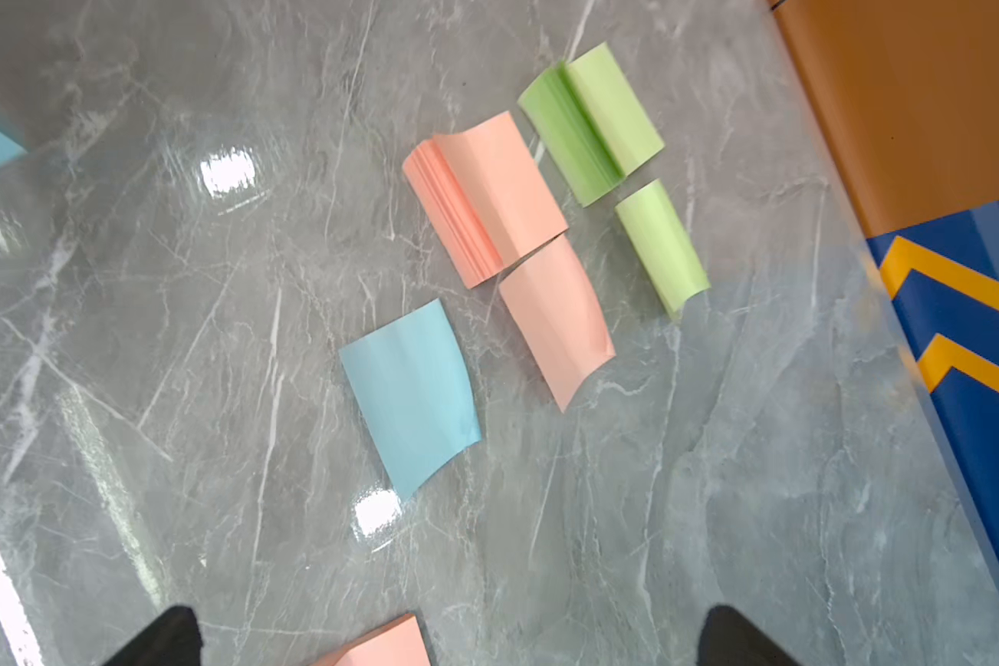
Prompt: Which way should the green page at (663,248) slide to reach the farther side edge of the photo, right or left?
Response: left

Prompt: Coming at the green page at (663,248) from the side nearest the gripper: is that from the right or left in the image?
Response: left

